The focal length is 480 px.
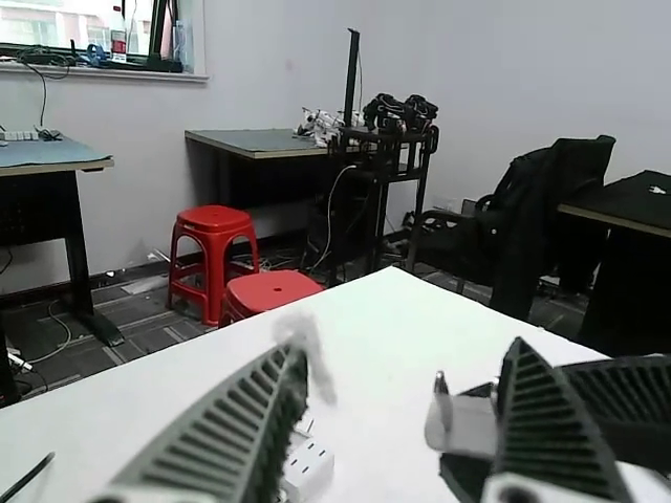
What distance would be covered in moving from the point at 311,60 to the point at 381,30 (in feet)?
1.199

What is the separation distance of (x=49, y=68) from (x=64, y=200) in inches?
18.97

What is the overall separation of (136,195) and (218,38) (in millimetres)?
637

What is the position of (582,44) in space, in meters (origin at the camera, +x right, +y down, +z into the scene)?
(0.878, -0.684, 1.633)

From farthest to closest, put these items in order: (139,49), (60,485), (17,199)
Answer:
(139,49), (17,199), (60,485)

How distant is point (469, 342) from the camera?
20.05 inches

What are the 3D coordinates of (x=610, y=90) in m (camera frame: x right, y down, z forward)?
(0.952, -0.513, 1.595)

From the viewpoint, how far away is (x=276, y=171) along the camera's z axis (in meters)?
1.923

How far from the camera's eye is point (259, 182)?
1.888 meters

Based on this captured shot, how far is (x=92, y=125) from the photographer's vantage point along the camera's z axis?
5.087 feet

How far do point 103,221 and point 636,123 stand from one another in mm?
1825

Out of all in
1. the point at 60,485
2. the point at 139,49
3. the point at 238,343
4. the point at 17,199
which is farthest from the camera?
the point at 139,49

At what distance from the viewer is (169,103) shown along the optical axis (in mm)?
1691

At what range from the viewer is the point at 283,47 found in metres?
1.886

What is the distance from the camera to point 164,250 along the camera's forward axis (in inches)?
73.19

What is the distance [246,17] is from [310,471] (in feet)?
5.740

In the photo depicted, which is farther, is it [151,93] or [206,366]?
[151,93]

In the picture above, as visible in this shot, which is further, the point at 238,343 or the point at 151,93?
the point at 151,93

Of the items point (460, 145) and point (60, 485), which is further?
point (460, 145)

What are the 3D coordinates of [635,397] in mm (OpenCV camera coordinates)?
(71, 35, 110)

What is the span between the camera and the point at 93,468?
0.333 metres

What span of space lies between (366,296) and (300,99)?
159.0 cm

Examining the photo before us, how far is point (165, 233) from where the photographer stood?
1.843 meters
